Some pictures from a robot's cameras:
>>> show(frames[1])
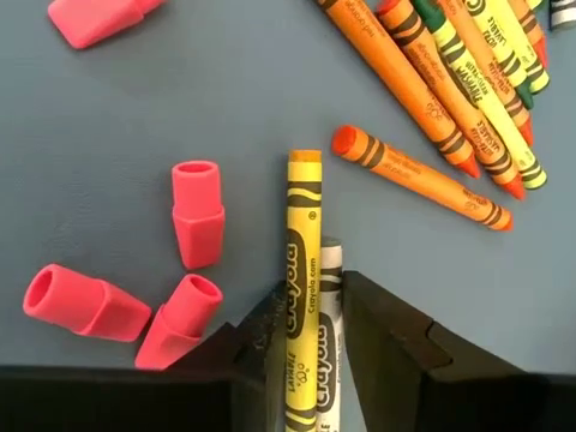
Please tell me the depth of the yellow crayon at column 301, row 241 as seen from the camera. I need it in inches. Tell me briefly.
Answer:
3.8 in, roughly.
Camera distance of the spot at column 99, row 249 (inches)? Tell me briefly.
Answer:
Approximately 3.1 in.
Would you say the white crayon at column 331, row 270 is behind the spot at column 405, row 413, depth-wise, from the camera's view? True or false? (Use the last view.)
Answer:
True.
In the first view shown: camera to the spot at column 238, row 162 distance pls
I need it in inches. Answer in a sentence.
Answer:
It's 3.7 in away.
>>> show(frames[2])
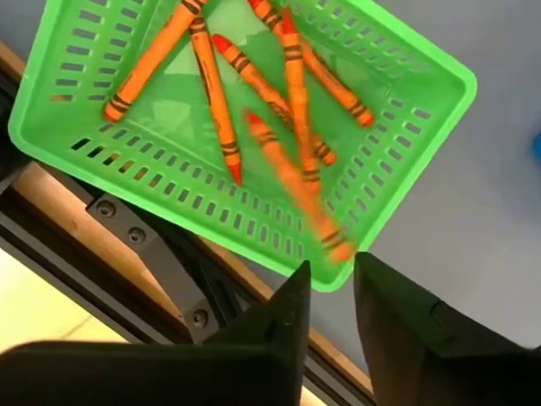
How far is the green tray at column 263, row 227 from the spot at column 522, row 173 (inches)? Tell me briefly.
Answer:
Roughly 6.4 in.
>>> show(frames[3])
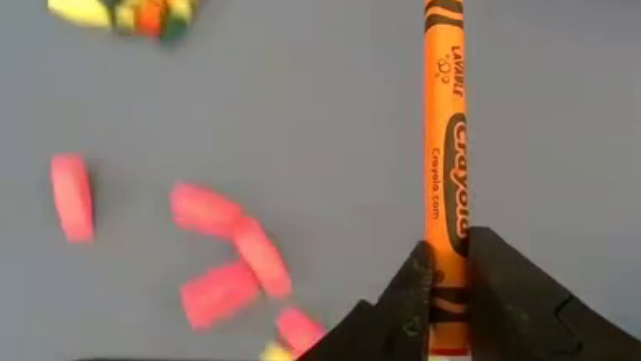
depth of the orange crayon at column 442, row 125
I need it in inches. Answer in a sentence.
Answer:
Its depth is about 4.0 in.
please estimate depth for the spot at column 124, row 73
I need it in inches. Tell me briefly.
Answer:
Maybe 8.5 in.
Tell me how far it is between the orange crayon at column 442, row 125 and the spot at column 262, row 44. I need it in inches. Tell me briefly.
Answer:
Just about 5.3 in.
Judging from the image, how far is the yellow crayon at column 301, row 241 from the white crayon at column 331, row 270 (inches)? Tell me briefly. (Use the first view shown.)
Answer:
Best guess: 0.5 in.
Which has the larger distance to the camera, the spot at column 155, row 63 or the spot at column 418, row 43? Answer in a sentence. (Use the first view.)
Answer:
The spot at column 418, row 43 is the farther one.
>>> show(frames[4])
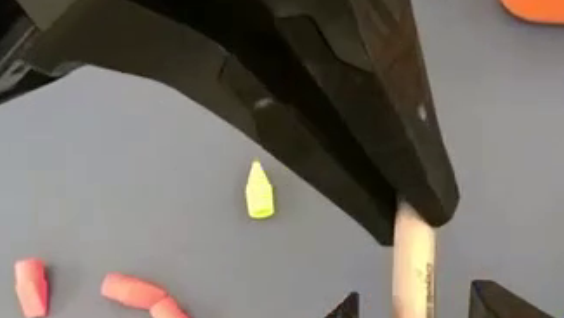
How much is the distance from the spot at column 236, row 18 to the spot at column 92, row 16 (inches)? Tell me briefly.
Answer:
About 1.0 in apart.
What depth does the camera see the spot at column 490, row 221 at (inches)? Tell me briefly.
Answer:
9.2 in from the camera.
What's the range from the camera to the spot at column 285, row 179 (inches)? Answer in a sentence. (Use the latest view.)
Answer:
I'd say 10.3 in.
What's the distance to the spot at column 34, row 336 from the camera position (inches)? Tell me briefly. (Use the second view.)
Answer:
Somewhere near 10.1 in.
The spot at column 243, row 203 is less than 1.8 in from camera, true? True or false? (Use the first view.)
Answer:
False.
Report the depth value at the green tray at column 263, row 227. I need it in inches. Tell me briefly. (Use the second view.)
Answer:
Depth: 7.5 in.
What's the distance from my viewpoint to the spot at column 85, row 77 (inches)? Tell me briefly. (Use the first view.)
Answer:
About 3.0 in from the camera.
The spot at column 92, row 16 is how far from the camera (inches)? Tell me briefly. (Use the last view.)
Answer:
3.9 in or so.
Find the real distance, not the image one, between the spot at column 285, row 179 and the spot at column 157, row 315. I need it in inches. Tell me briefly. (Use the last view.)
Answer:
Around 3.2 in.
